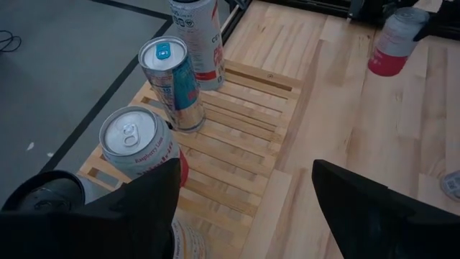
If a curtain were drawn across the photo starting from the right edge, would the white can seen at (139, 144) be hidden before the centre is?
no
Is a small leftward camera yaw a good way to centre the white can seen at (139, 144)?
yes
